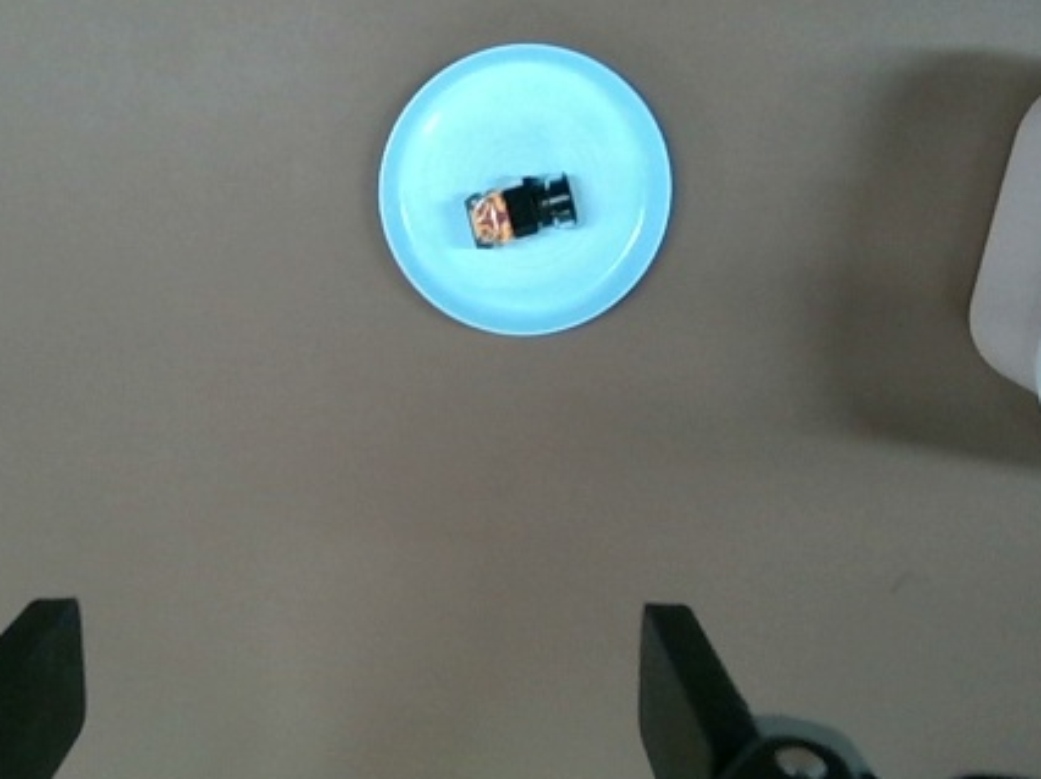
Query: Determine whether the blue plate is narrower than 46 centimetres.
Result: Yes.
Query: Estimate depth: the blue plate. (in cm) Spell it out.
Result: Sixty-one centimetres.
